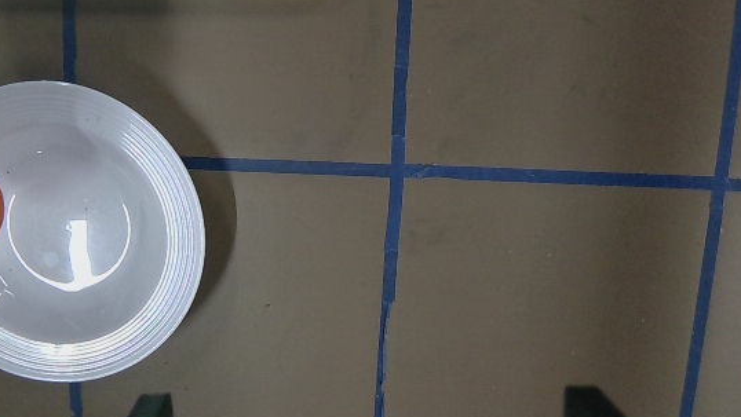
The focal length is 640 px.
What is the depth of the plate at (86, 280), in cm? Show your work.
True span ≈ 22.2 cm
Opposite edges: (41, 378), (82, 86)
Apparent span = √((82 - 41)² + (378 - 86)²) = 295 px
Distance from the camera = focal length · true span / apparent span = 640 · 22.2 / 295 = 48.2 cm
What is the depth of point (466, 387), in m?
0.503
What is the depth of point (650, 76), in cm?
46.0
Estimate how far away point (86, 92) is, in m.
0.443
